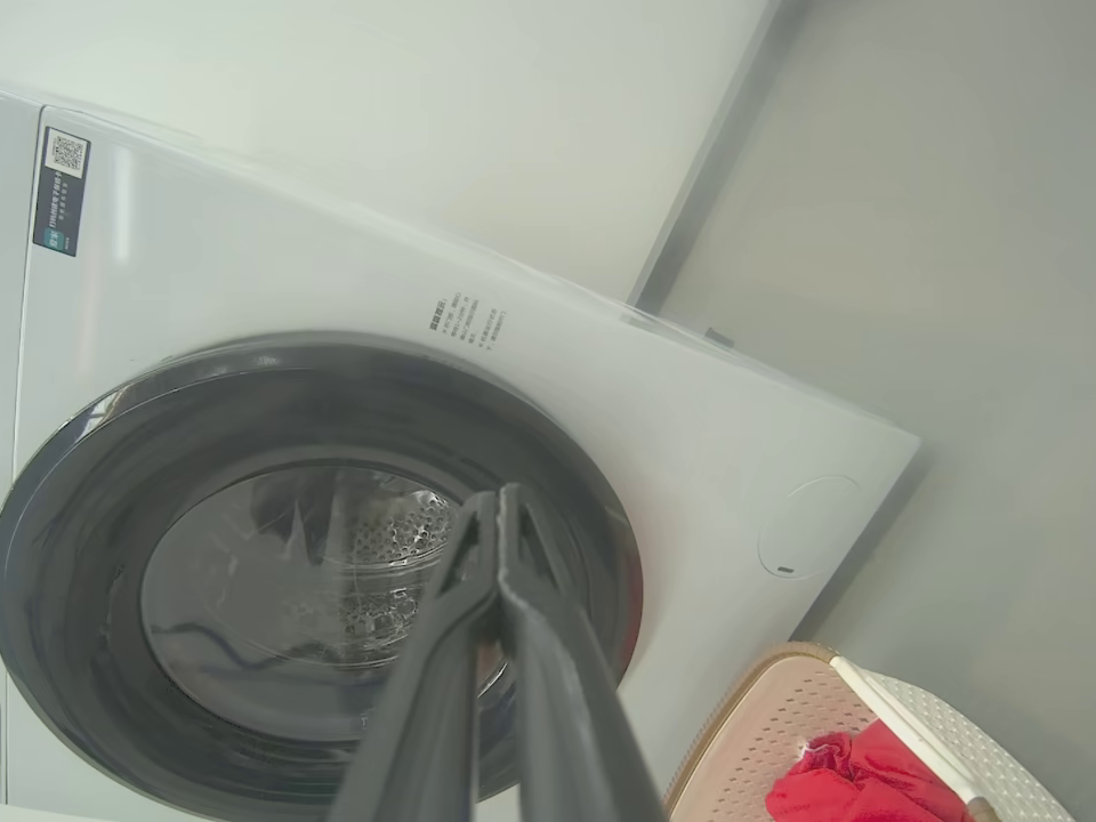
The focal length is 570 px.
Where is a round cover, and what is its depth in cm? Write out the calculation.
Position in the image: (808, 526)
Edges: (772, 572), (855, 483)
Size in pixels = √((855 - 772)² + (572 - 483)²) = 122 px
Actual size ≈ 11.2 cm
Depth = focal length × actual size / size in pixels = 570 × 11.2 / 122 = 52.3 cm
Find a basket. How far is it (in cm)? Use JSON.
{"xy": [768, 730], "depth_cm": 48.6}
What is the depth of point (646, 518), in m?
0.48
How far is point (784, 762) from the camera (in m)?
0.50
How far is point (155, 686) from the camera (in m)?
0.45
